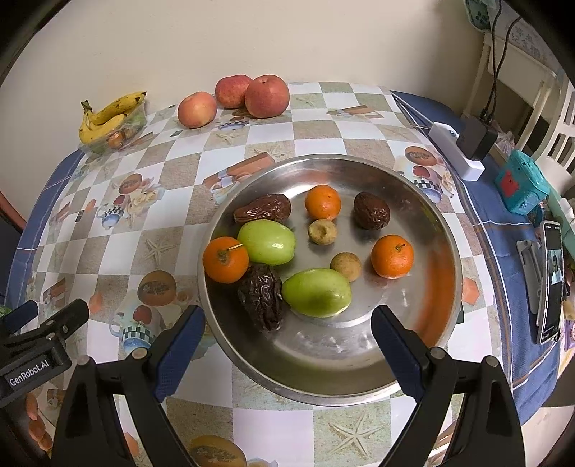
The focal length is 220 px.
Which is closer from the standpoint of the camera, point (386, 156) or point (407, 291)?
point (407, 291)

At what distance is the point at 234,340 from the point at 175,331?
0.249 ft

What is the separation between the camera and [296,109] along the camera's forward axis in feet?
1.111

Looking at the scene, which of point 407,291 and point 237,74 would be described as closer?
point 407,291

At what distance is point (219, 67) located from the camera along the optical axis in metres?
0.346

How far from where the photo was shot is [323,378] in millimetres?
144

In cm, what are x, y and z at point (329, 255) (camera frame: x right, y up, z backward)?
(4.0, -0.8, -20.4)

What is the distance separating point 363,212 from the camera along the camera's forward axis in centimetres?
19.4

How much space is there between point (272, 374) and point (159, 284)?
0.484ft

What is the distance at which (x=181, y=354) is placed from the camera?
0.253 feet

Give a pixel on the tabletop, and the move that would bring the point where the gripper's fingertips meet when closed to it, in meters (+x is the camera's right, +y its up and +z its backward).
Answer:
(287, 423), offset (0.000, -0.106, -0.006)

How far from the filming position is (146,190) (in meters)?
0.266

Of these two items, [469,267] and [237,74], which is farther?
[237,74]

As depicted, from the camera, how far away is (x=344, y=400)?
118mm

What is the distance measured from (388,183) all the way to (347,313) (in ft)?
0.464

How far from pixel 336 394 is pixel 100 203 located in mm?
420

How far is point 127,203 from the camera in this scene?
26.1 centimetres

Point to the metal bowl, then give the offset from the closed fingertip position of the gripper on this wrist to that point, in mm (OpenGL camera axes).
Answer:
(424, 230), offset (138, 54, -62)

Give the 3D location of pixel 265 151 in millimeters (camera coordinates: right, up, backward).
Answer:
(-28, 124, -267)
